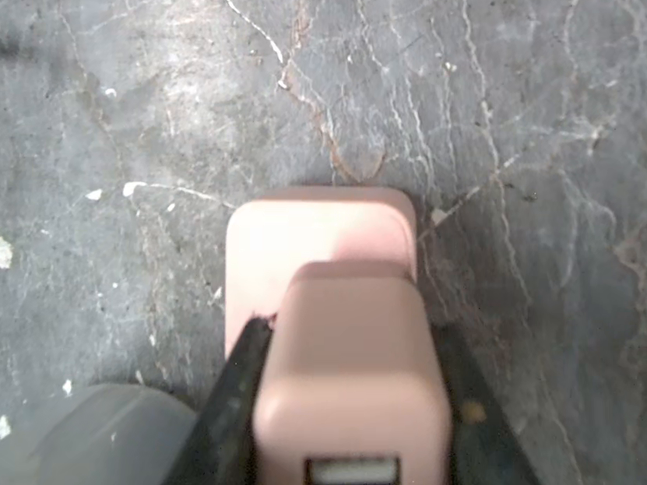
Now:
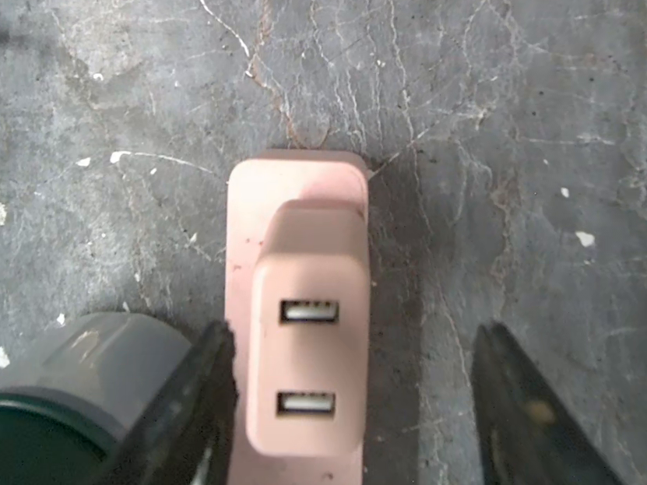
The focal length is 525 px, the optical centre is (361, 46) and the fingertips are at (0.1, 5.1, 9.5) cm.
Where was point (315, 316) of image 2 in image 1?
[362, 478]
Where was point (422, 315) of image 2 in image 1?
[519, 418]
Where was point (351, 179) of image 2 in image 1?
[395, 229]
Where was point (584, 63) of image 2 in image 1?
out of view
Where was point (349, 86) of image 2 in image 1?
[410, 97]
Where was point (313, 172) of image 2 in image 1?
[343, 219]
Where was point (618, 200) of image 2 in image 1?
out of view
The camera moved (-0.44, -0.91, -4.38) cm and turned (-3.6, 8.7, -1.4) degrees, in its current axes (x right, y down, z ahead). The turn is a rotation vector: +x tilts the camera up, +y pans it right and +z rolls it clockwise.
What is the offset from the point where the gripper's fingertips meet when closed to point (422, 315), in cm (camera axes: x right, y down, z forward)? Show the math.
Match in image 1: (519, 418)
Lens distortion: small
Corrected for the turn = (519, 418) rotated by (3.6, -8.7, 1.4) degrees = (423, 363)
Parallax in y = 363 - 315 = 48 px
Pixels from centre = 363 - 46 = 317 px
Depth = (focal length * move down - pixels from centre * move ahead) / parallax = (525 * (-0.91) - 317 * (-4.38)) / 48 = (-477.75 - (-1388.46)) / 48 = 910.71 / 48 = 19.0 cm
Right of the camera ~ 2.2 cm
Down from the camera ~ 9.1 cm
From the fingertips = (right, down, depth) - fingertips = (2.2, 9.1, 19.0) - (0.1, 5.1, 9.5) = (2.1, 4.0, 9.5) cm
Between the fingers? no
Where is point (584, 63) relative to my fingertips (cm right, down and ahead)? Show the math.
Match in image 1: out of view, so can't triangulate
Depth by eye ~ 18.2 cm
Right of the camera = (x - centre x) * depth / focal length = (584 - 361) * 18.2 / 525 = 7.7 cm
Down from the camera = (y - centre y) * depth / focal length = (63 - 46) * 18.2 / 525 = 0.6 cm
From the fingertips = (right, down, depth) - fingertips = (7.7, 0.6, 18.2) - (0.1, 5.1, 9.5) = (7.6, -4.5, 8.7) cm
Between the fingers? no
